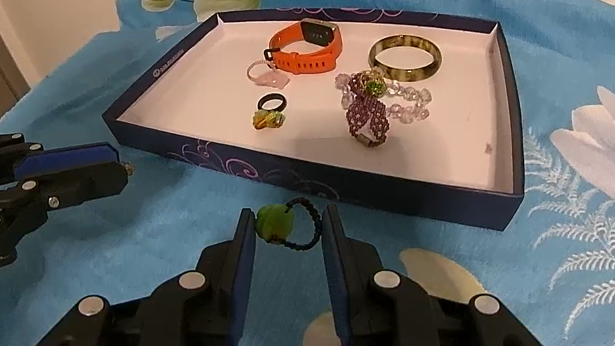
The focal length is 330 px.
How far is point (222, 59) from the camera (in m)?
0.331
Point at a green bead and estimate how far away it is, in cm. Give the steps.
Position in the image: (273, 224)
Endpoints: (274, 204), (274, 240)
Apparent span = 240 - 204 = 36 px
Actual span ≈ 1.4 cm
Depth = focal length * actual span / apparent span = 330 * 1.4 / 36 = 12.8 cm
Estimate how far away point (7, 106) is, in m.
0.995
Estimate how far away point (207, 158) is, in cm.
21.2
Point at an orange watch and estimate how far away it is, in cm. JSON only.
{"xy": [322, 33], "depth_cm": 29.8}
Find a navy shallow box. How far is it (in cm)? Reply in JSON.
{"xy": [454, 166], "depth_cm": 18.1}
